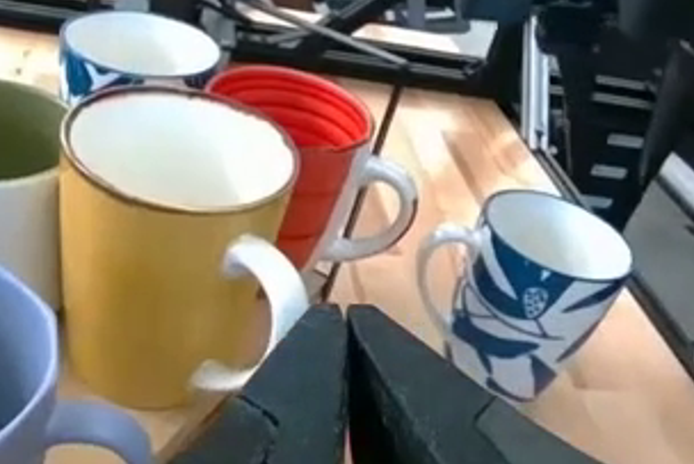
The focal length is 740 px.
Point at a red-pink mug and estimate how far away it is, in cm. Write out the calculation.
Pixel: (295, 99)
Opposite edges: (279, 69), (364, 256)
Apparent size = √((364 − 279)² + (256 − 69)²) = 205 px
Physical size ≈ 10.8 cm
Distance from the camera = focal length × physical size ÷ apparent size = 740 × 10.8 ÷ 205 = 39.0 cm
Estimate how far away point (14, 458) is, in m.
0.201
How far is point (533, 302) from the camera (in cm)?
39.1
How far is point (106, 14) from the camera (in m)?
0.407
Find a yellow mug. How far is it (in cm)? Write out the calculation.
Pixel: (179, 165)
Opposite edges: (175, 90), (189, 395)
Apparent size = √((189 − 175)² + (395 − 90)²) = 305 px
Physical size ≈ 13.3 cm
Distance from the camera = focal length × physical size ÷ apparent size = 740 × 13.3 ÷ 305 = 32.3 cm
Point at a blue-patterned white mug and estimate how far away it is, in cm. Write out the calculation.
Pixel: (519, 280)
Opposite edges: (441, 227), (587, 336)
Apparent size = √((587 − 441)² + (336 − 227)²) = 182 px
Physical size ≈ 9.9 cm
Distance from the camera = focal length × physical size ÷ apparent size = 740 × 9.9 ÷ 182 = 40.3 cm
